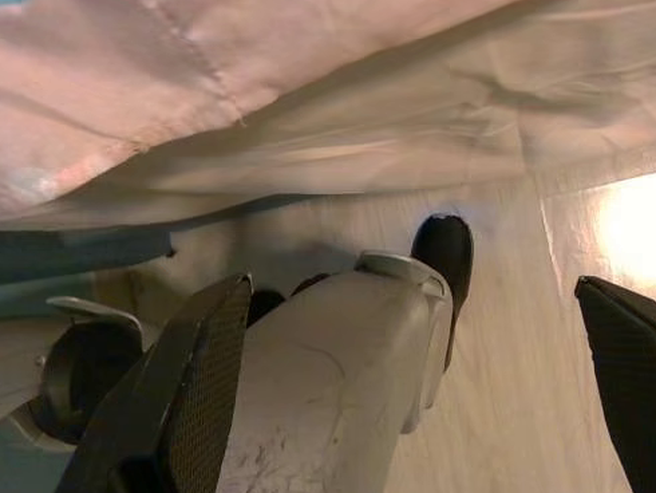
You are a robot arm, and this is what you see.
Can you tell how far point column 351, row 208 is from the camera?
66.3 cm.
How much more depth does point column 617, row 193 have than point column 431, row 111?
30.3 cm.
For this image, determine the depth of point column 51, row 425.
36.2 cm.
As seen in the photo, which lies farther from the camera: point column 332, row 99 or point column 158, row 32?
Point column 332, row 99.
